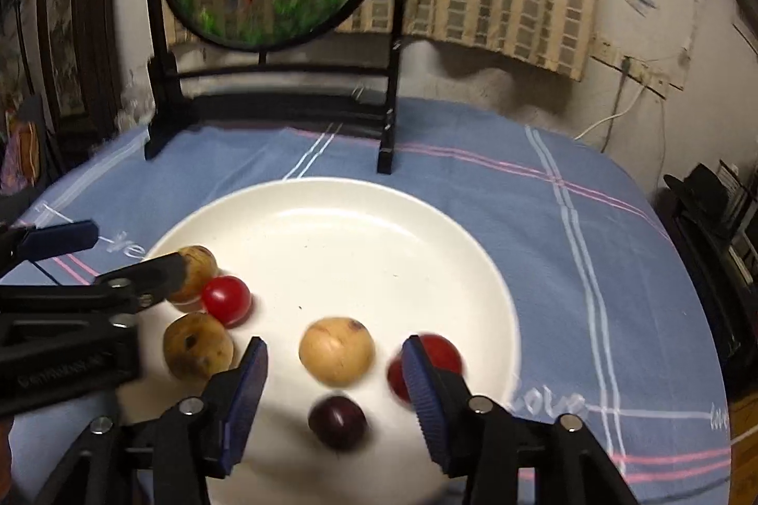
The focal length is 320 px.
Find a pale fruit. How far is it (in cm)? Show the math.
Position in the image: (337, 351)
Endpoints: (310, 323), (364, 377)
Size in the image = √((364 - 310)² + (377 - 323)²) = 76 px
Actual size ≈ 4.2 cm
Distance = focal length · actual size / size in the image = 320 · 4.2 / 76 = 17.7 cm
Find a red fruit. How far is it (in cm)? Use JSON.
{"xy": [440, 356], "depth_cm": 14.9}
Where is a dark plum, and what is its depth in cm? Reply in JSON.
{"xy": [338, 422], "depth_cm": 13.8}
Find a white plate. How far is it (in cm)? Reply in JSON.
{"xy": [341, 225], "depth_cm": 26.1}
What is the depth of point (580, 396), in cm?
15.7
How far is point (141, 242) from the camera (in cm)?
25.0
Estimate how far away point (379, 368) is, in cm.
18.4
